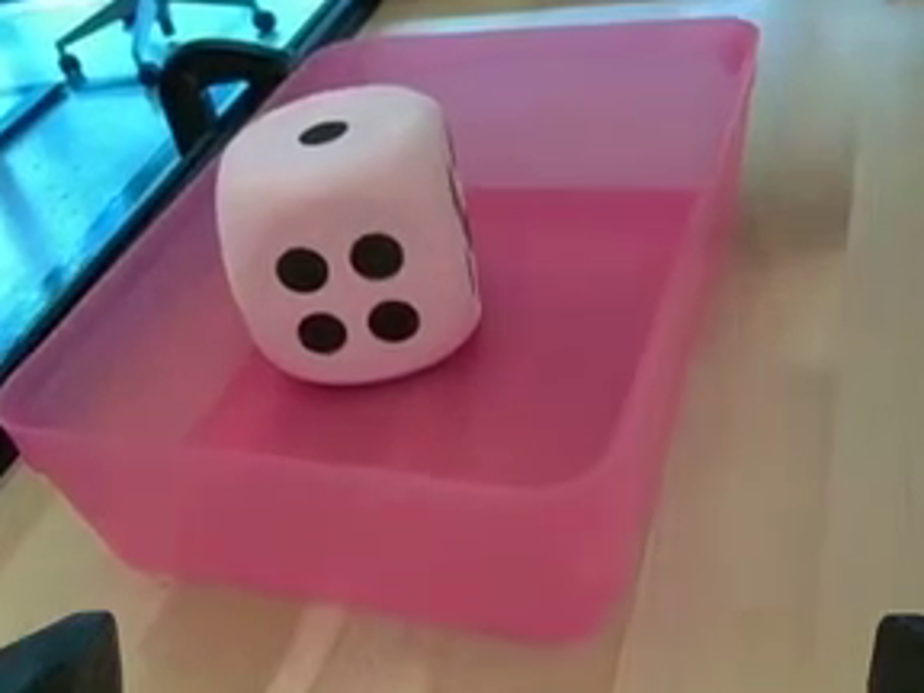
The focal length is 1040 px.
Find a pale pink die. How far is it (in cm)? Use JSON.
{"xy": [348, 232], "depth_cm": 32.7}
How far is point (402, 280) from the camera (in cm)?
33.8
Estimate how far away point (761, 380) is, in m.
0.334
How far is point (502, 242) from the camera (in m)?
0.422
